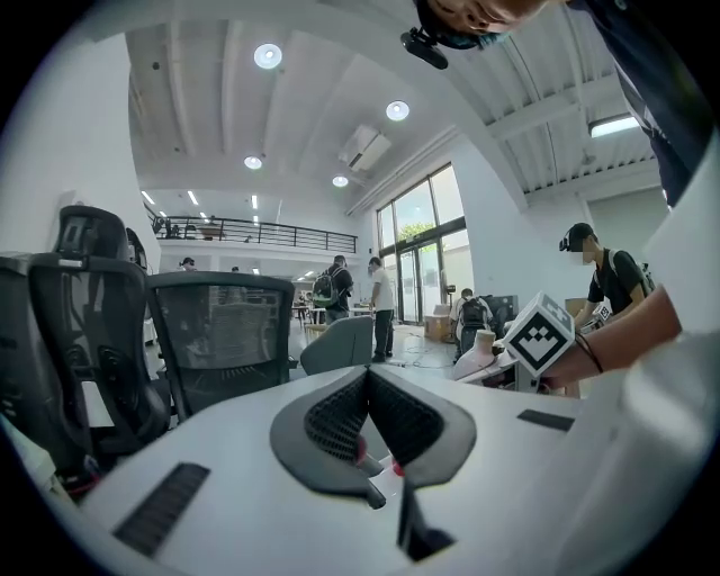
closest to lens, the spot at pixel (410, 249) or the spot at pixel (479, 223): spot at pixel (479, 223)
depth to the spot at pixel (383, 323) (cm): 228
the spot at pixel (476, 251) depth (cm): 317
